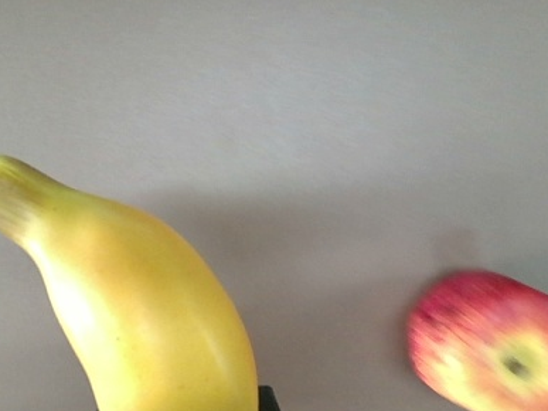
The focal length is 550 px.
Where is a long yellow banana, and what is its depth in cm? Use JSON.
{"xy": [152, 323], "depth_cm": 12.2}
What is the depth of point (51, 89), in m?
0.287
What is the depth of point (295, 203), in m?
0.288
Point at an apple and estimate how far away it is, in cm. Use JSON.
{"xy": [497, 346], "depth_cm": 23.3}
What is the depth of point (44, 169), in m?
0.291
